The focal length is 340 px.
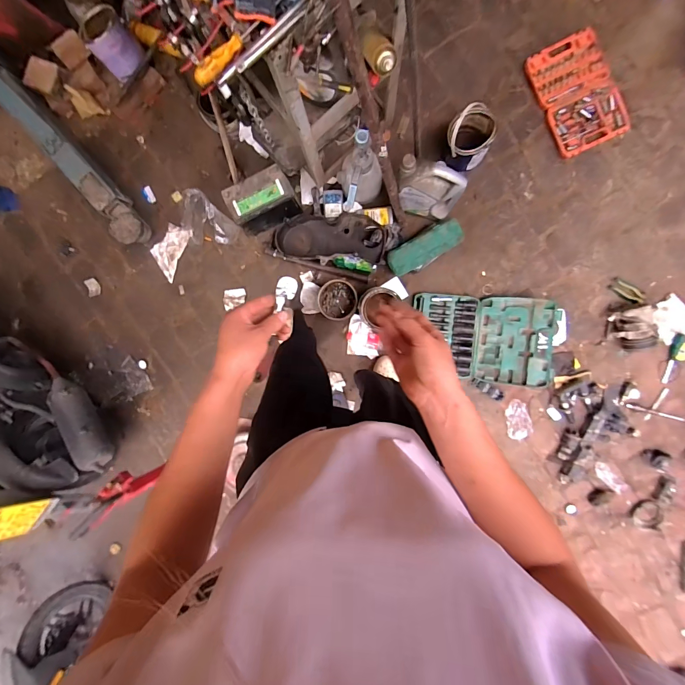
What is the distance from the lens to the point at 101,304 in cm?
144.9

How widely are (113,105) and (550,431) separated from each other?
2.094m

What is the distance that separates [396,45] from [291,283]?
75.5 cm

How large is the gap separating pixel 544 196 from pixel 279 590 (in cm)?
145.5

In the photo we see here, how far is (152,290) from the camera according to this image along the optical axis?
1422 millimetres

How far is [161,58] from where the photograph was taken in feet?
4.104

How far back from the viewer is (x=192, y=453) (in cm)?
37.3

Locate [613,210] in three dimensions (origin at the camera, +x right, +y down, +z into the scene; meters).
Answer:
(0.960, -0.467, 1.215)

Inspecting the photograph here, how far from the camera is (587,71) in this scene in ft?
3.742

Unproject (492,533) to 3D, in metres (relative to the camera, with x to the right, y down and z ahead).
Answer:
(0.155, 0.198, 0.356)

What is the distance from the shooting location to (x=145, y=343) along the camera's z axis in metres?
1.453

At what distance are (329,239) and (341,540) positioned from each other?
116.8 cm

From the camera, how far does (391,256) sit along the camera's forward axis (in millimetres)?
1225

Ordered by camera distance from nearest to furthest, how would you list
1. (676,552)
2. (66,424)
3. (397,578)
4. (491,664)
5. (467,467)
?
(491,664)
(397,578)
(467,467)
(66,424)
(676,552)

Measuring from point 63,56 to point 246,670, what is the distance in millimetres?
1854

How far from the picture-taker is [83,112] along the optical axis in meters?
1.306

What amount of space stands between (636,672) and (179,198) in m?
1.604

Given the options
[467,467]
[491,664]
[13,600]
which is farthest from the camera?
[13,600]

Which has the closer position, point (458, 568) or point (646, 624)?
point (458, 568)

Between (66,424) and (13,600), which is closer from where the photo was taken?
(66,424)

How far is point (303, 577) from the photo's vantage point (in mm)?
212

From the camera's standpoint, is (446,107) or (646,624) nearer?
(446,107)

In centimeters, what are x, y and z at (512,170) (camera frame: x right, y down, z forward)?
(61.0, -61.5, 122.8)
